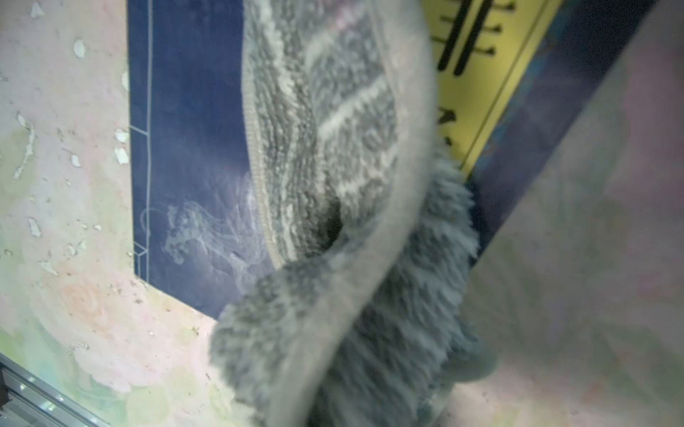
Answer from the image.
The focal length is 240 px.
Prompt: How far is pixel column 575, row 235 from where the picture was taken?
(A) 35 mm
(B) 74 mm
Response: B

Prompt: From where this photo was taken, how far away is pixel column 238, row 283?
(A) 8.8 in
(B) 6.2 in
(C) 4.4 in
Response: C

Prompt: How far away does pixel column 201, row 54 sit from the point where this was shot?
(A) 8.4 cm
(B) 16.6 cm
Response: A

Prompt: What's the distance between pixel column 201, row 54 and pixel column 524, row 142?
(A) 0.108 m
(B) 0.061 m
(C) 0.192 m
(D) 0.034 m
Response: A

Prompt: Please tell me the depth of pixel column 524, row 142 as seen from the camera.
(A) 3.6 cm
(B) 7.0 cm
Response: B

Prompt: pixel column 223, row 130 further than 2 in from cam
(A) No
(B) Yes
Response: B

